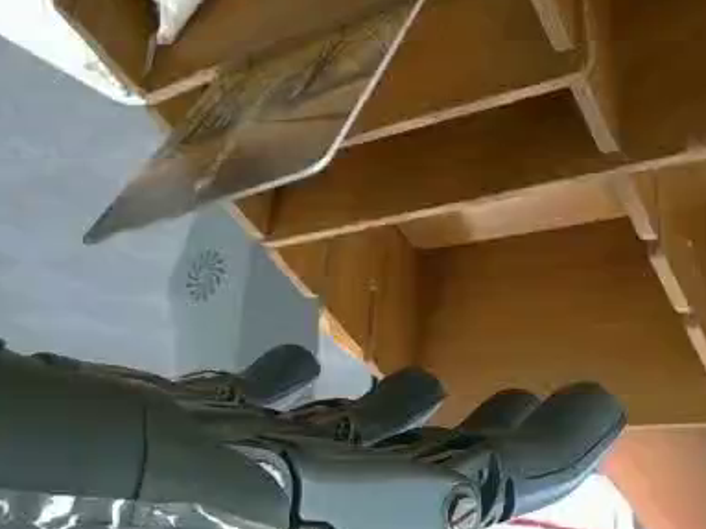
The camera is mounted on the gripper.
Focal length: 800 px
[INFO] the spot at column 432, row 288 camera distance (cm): 27.3
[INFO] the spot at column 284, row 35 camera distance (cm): 16.5
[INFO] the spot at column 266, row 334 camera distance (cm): 134.1
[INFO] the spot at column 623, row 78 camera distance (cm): 16.6
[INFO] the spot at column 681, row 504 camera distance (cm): 68.3
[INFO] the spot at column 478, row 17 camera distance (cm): 16.4
